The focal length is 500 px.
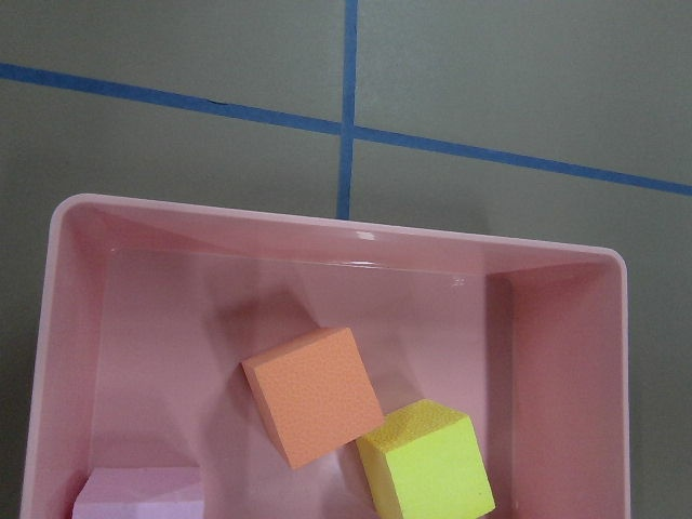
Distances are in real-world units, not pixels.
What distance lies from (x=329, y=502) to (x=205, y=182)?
23.7 cm

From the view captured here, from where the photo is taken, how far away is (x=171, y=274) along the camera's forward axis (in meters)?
0.329

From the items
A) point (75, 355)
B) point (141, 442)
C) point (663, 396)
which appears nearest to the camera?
point (75, 355)

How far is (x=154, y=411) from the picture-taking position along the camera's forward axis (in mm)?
318

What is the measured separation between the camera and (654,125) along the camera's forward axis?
0.481 meters

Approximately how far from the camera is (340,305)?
0.363 metres

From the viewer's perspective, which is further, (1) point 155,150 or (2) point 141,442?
(1) point 155,150

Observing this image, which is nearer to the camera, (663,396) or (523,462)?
(523,462)

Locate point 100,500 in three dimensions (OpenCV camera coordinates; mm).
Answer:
(-127, 123, 258)

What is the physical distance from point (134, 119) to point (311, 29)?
148 millimetres

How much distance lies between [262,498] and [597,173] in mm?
389

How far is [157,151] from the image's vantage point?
0.336 metres

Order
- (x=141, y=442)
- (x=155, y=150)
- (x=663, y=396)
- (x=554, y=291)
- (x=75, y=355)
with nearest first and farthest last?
1. (x=75, y=355)
2. (x=141, y=442)
3. (x=155, y=150)
4. (x=554, y=291)
5. (x=663, y=396)

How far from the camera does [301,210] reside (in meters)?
0.364

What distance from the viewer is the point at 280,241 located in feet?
0.976

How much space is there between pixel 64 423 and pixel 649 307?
46.8 centimetres

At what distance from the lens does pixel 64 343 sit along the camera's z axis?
24.3 centimetres

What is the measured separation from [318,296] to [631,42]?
0.399 meters

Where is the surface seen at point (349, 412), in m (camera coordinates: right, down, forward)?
(0.002, 0.088, 0.293)

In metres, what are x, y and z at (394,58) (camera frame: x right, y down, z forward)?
(0.038, -0.162, 0.400)

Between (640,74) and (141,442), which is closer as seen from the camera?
(141,442)

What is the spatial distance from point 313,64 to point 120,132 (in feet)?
0.481

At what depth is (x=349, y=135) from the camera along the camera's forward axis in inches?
15.04
